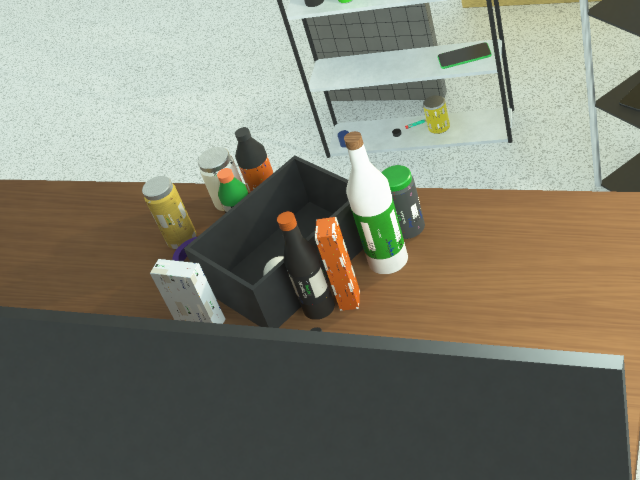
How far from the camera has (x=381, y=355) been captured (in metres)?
1.234

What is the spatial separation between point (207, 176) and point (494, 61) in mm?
1352

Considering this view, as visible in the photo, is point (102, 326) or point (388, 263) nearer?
point (102, 326)

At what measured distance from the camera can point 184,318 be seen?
1.876 meters

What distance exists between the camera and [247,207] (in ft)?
6.401

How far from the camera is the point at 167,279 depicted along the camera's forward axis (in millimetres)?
1800

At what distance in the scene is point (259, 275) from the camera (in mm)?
1953

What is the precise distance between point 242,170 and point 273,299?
0.350m

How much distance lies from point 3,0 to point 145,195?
3.356 metres

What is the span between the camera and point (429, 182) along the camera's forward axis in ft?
10.489

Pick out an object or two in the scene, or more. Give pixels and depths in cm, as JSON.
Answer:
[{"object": "box", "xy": [186, 291], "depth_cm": 180.7}]

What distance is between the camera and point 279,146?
138.85 inches

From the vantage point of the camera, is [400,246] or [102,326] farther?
[400,246]

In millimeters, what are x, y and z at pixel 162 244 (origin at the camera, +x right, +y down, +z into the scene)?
(-328, 9, 2096)

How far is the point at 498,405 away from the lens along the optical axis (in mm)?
1238

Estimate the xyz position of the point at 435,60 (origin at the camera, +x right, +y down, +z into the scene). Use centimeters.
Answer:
(36.3, -56.5, 316.5)

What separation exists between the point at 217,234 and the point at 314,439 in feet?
1.974

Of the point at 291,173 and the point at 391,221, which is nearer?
the point at 391,221
